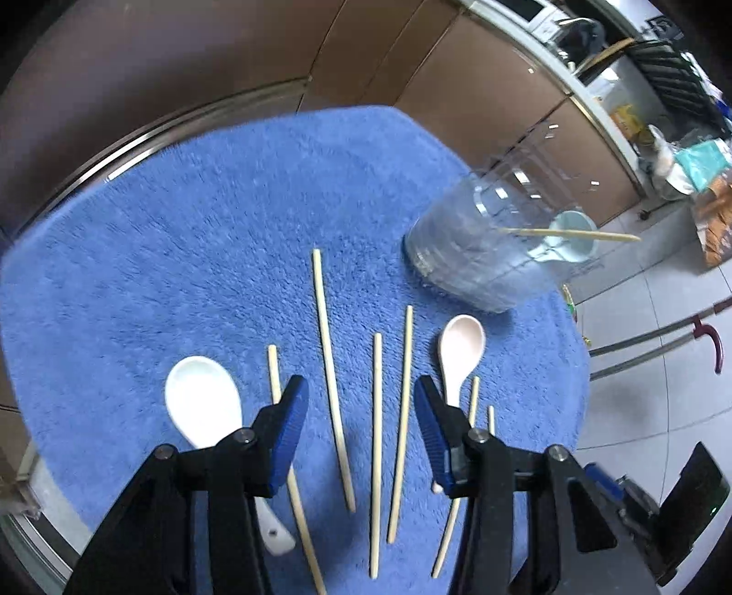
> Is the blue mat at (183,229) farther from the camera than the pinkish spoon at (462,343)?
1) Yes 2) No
2
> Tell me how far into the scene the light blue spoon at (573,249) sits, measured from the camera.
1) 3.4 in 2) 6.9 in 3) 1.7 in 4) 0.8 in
2
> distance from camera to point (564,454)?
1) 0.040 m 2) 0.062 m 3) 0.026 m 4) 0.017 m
2
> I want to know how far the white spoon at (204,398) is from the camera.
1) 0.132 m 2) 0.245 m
1
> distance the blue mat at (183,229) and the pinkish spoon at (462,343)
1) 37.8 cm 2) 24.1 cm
2
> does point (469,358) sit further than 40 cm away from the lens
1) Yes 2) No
2
